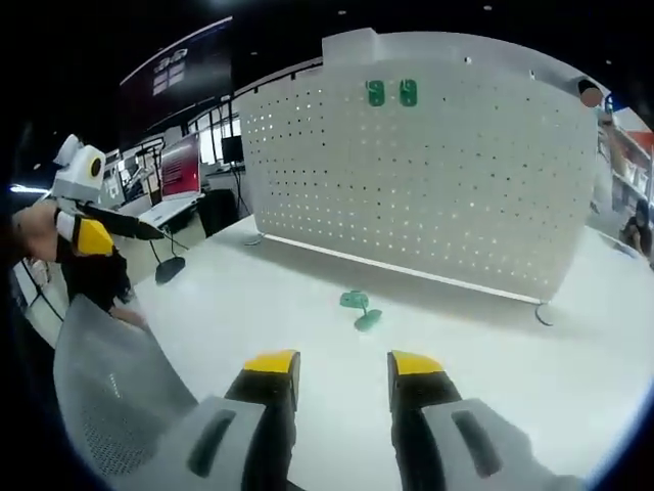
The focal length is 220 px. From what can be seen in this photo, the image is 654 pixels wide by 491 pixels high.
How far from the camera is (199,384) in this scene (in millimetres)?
202

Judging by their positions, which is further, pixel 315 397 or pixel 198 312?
pixel 198 312

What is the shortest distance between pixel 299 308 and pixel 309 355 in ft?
0.300

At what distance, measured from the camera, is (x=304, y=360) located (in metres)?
0.251

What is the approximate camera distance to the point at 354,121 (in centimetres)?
30.5

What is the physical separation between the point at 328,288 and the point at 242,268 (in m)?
0.209

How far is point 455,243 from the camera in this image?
322mm

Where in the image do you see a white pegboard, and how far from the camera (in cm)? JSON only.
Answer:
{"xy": [439, 184], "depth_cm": 29.1}

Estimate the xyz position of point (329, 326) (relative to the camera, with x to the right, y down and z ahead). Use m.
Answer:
(-0.016, 0.109, 0.300)

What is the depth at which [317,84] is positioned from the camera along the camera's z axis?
0.294 m

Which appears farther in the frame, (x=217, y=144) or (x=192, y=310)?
(x=217, y=144)

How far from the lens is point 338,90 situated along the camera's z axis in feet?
0.936

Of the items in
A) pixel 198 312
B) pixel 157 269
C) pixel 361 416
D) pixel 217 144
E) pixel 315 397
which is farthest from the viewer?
pixel 217 144

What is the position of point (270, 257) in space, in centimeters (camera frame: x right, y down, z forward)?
(-16.0, 1.3, 47.6)

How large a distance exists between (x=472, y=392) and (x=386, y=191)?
0.321 meters

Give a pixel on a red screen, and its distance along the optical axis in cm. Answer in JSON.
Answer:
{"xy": [181, 165], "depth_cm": 62.5}

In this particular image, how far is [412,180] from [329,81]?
22.2 centimetres

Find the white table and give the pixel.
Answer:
(573,358)

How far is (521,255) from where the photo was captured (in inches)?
10.39

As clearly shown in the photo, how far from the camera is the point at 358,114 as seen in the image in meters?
0.295
